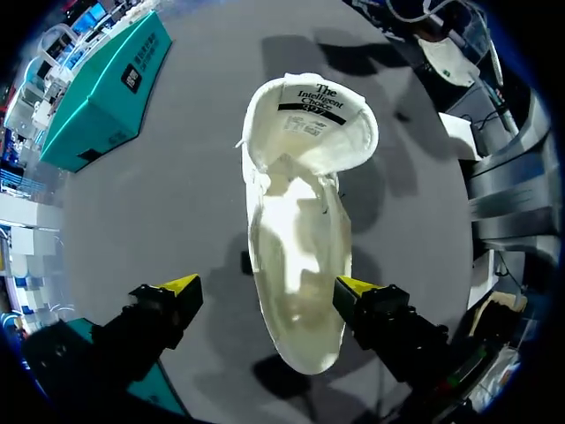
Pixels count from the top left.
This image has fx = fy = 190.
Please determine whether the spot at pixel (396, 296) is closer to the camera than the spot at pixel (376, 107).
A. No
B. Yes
B.
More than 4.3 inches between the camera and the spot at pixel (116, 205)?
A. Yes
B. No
A.
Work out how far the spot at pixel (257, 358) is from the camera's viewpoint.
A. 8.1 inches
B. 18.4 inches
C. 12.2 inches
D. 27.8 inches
A.
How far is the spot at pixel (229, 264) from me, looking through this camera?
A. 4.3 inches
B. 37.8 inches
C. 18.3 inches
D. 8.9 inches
D.
